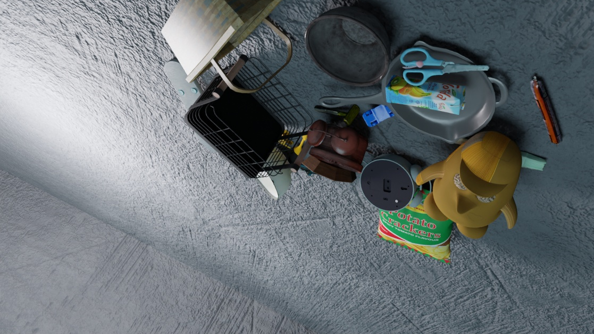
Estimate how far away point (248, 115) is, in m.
0.959
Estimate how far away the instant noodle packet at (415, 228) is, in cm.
115.4
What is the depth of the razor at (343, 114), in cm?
100.5
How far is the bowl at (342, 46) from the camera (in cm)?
79.1
